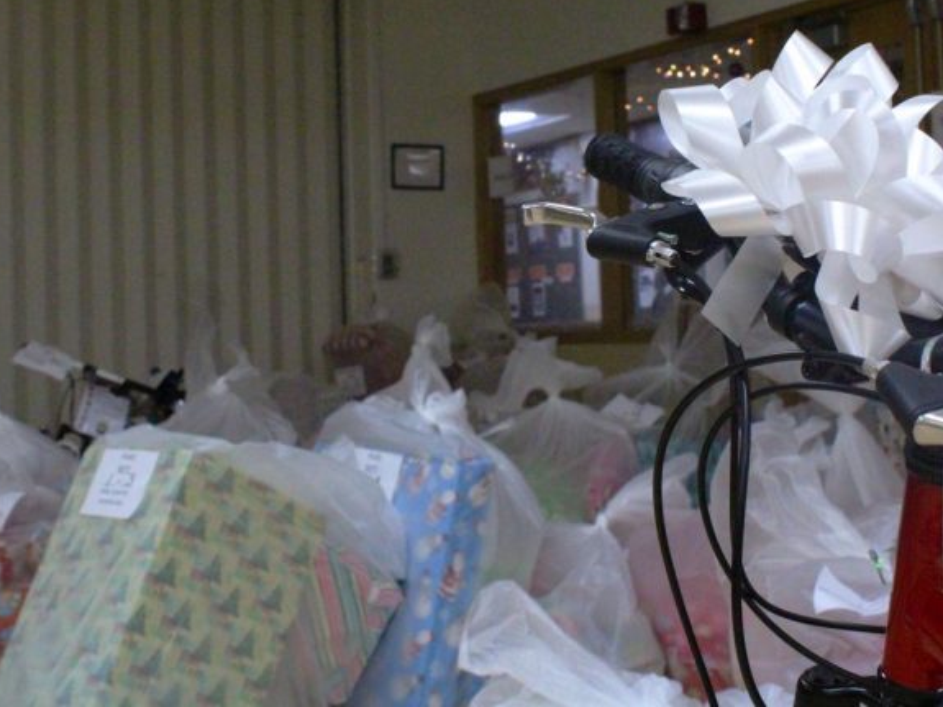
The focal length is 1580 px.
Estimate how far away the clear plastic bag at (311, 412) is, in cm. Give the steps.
Endpoints: (269, 393), (359, 393)
Actual span: about 32.2 cm
Apparent span = 359 - 269 = 90 px
Distance = focal length * actual span / apparent span = 1580 * 32.2 / 90 = 565.3 cm
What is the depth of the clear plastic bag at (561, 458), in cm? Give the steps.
Endpoints: (526, 407), (604, 506)
Actual span: about 30.3 cm
Apparent span = sqrt((604 - 526)^2 + (506 - 407)^2) = 126 px
Distance = focal length * actual span / apparent span = 1580 * 30.3 / 126 = 380.0 cm
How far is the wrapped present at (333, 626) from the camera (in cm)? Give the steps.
Endpoints: (353, 553), (301, 706)
Actual span: about 26.6 cm
Apparent span = sqrt((353 - 301)^2 + (706 - 553)^2) = 162 px
Distance = focal length * actual span / apparent span = 1580 * 26.6 / 162 = 259.4 cm
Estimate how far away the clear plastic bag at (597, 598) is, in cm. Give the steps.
Endpoints: (563, 523), (616, 667)
Actual span: about 26.8 cm
Apparent span = sqrt((616 - 563)^2 + (667 - 523)^2) = 153 px
Distance = focal length * actual span / apparent span = 1580 * 26.8 / 153 = 276.8 cm
